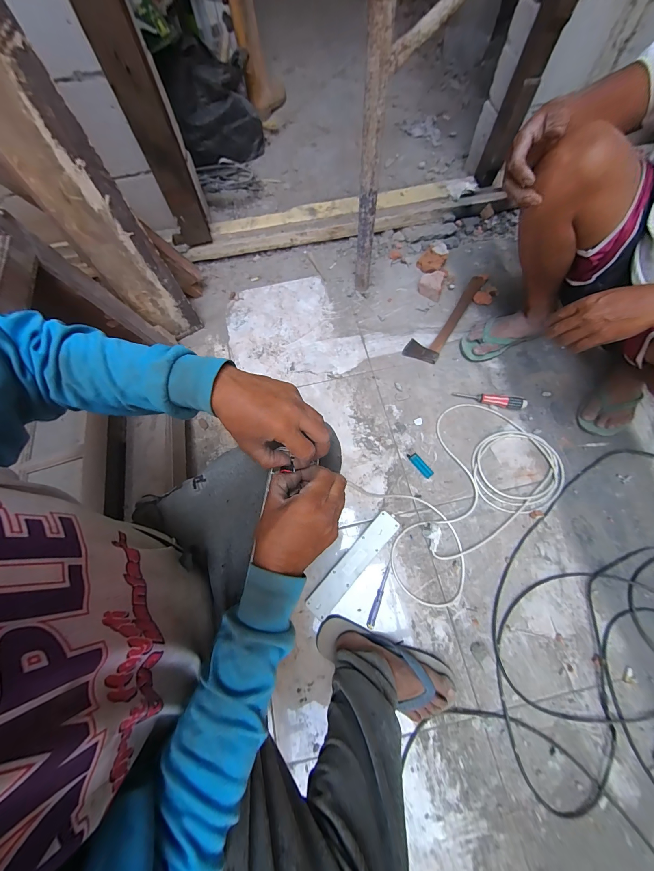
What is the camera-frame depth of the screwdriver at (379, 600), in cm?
66.7
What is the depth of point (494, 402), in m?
0.796
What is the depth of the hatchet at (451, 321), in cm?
90.7
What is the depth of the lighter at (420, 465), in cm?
75.4
